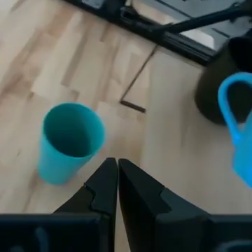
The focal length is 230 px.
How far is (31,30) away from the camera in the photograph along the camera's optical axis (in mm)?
497

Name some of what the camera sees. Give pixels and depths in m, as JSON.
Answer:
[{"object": "green cup", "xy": [69, 148], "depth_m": 0.354}]

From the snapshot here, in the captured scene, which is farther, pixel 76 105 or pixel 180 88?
pixel 180 88

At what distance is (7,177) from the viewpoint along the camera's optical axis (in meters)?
0.319

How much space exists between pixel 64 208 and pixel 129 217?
1.20 inches

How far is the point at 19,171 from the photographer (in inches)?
13.03

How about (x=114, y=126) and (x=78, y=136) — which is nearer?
(x=78, y=136)

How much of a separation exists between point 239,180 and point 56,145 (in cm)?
26.1

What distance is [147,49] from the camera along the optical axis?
0.633 metres

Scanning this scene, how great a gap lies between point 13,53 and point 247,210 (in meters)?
0.476

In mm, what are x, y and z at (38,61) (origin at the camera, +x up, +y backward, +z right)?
(134, -456, -184)

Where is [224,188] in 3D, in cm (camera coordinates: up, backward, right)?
(-7.5, -28.7, 11.6)

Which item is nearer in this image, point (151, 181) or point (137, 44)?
point (151, 181)

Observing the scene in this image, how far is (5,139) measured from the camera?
0.347 m

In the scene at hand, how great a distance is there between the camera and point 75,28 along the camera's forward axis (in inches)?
22.09

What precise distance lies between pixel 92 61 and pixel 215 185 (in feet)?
1.230

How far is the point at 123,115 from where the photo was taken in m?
0.475

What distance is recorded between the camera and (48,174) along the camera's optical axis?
1.043 ft
